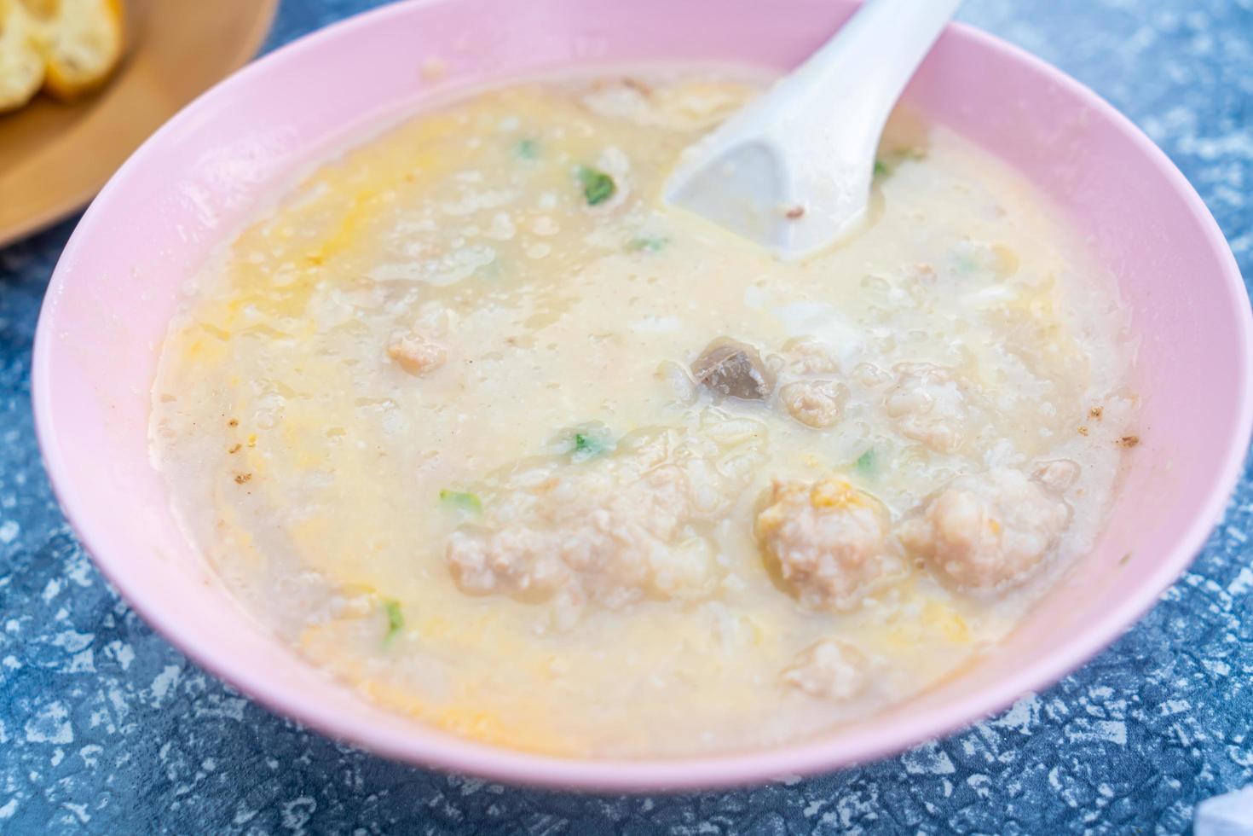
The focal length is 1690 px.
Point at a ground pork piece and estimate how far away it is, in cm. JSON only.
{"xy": [610, 520], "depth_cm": 23.1}
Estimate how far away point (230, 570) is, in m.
0.238
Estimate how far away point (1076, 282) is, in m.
0.268
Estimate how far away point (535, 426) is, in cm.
24.9
